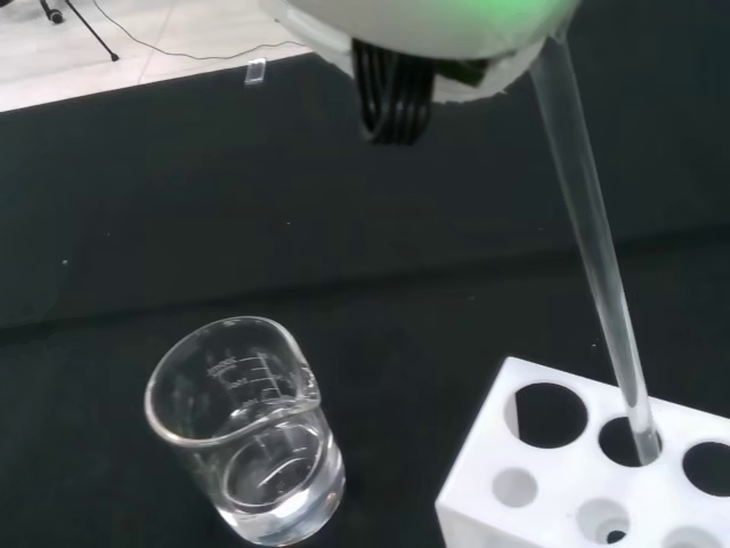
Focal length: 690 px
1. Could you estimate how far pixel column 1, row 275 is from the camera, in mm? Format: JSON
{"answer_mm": 550}
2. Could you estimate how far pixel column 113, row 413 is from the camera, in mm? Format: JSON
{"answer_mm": 426}
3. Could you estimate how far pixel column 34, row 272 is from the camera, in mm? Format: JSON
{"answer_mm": 545}
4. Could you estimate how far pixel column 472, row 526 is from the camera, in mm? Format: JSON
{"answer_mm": 248}
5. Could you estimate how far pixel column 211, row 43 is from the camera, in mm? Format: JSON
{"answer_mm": 2618}
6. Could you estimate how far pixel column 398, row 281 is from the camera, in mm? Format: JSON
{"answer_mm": 458}
